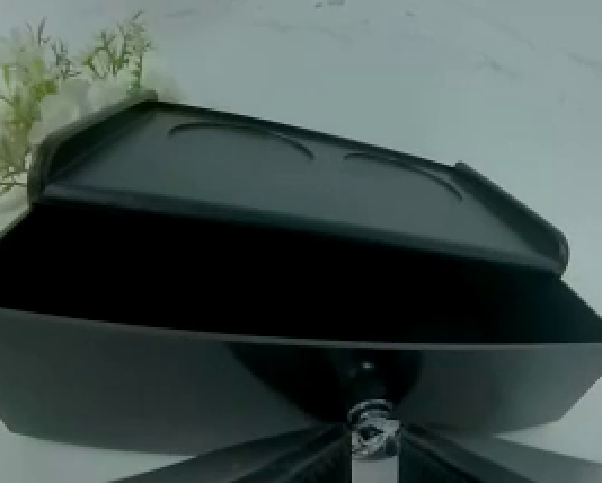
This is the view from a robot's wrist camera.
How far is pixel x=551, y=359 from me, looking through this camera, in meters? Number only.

0.099

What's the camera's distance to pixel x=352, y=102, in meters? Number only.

0.281

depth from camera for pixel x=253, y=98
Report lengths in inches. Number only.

12.0

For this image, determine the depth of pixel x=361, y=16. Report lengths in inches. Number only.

9.9

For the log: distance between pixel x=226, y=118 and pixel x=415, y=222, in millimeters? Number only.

127

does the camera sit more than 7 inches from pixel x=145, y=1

Yep

